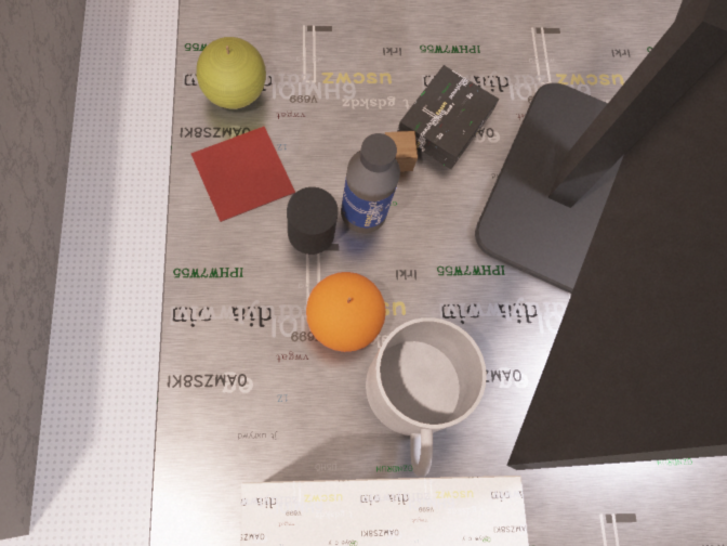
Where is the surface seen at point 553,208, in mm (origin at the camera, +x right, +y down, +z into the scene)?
(193, -66, 683)

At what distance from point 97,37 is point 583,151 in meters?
1.257

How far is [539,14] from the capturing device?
0.769 metres

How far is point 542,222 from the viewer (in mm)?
676

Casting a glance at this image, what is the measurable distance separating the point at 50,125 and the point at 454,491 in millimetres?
1181

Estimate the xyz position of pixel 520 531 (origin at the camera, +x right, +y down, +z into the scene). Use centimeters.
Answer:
(9.3, 15.3, 39.6)

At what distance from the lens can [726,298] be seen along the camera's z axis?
29.4 centimetres

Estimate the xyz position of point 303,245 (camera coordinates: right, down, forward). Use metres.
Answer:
(-0.058, -0.027, 0.631)

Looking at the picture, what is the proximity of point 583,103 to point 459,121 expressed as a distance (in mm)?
148

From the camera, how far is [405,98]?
718mm

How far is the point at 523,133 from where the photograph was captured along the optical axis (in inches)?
27.81

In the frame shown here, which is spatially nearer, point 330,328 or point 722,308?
point 722,308

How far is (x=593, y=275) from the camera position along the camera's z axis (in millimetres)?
502

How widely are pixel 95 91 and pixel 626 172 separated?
1244mm

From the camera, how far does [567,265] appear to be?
26.16 inches

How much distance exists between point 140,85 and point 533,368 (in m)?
1.165

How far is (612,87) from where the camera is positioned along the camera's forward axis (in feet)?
2.451

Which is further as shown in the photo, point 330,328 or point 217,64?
point 217,64

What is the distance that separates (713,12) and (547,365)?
0.857 feet

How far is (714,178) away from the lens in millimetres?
368

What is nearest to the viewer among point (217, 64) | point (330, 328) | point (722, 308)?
point (722, 308)

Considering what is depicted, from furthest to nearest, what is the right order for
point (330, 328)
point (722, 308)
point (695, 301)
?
point (330, 328) > point (695, 301) > point (722, 308)

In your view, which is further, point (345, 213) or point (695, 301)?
point (345, 213)
